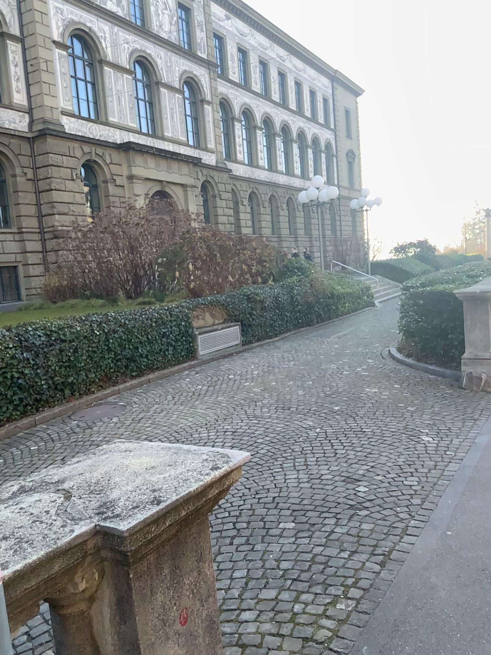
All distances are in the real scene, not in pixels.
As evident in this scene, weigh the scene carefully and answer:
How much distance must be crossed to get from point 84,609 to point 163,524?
278 mm

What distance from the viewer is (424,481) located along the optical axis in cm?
416

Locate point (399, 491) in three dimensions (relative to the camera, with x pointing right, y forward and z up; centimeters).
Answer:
(114, 402, -126)

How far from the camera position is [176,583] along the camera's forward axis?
4.69 ft

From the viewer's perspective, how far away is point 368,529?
3.45 m

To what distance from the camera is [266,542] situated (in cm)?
343

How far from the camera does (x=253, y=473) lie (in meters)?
4.74

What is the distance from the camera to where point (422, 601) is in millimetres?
2652

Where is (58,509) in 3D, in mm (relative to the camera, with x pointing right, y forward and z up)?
(-414, 1217, -421)

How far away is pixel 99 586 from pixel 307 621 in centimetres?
159

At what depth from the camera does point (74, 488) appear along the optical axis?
1.33 metres

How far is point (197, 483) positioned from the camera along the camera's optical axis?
138cm

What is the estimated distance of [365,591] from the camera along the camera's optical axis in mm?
2771

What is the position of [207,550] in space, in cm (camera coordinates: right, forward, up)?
(-11, 155, -65)
